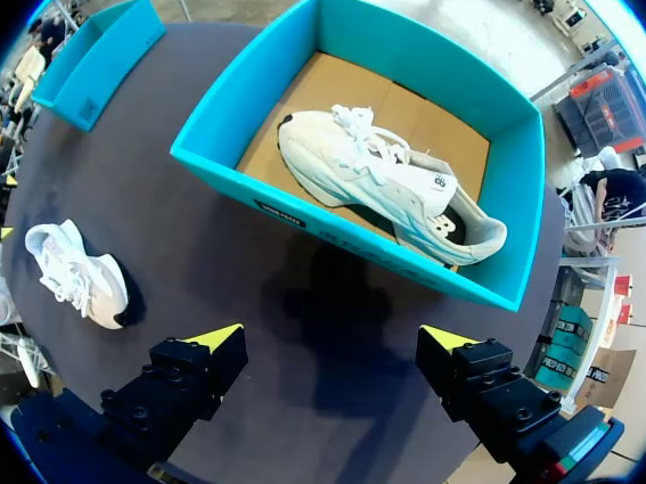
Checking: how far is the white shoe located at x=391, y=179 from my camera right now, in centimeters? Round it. 21 cm.
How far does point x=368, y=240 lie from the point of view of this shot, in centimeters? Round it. 18 cm.
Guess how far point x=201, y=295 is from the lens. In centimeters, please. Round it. 30 cm.
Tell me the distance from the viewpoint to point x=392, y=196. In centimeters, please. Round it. 22 cm.
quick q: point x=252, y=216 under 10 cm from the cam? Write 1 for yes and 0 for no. 0
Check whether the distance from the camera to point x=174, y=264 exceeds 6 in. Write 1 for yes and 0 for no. 1
